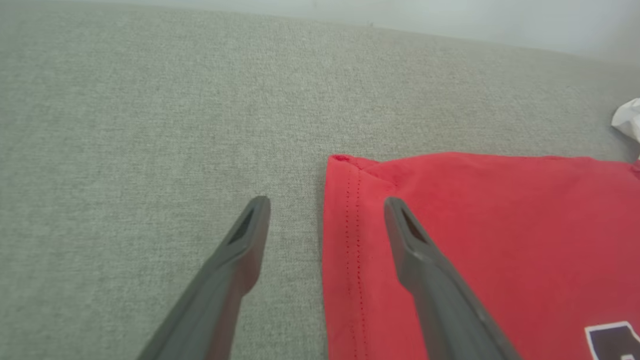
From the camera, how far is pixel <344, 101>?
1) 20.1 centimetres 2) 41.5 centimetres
1
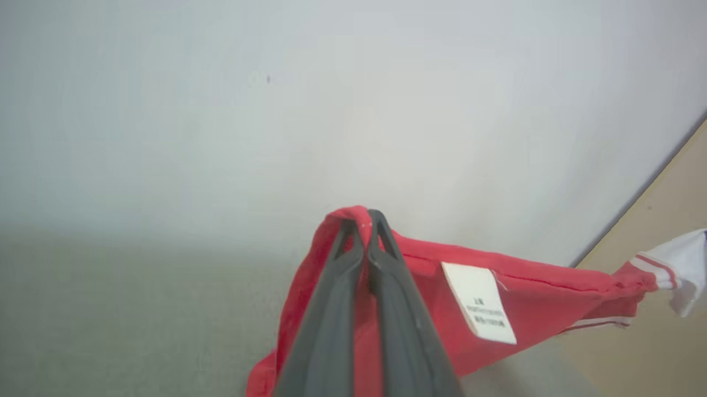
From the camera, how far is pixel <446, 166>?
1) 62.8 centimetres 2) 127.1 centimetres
1
